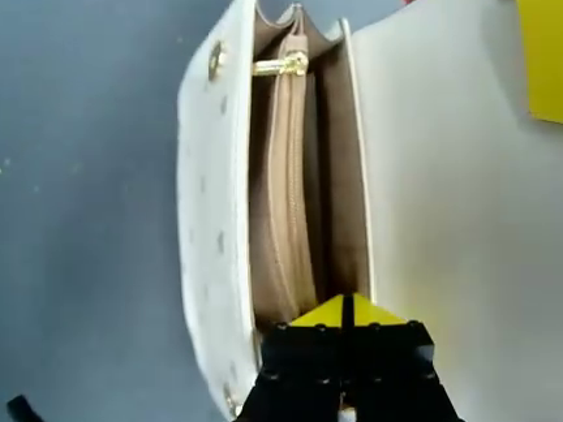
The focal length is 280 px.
Tell me if the surface at 164,136 is nearer to the camera than 50 centimetres.
Answer: Yes
How far is the surface at 171,383 from where the picture was taken?
Answer: ~17.4 centimetres
What's the range from the camera to the surface at 138,192?
Answer: ~17.8 centimetres
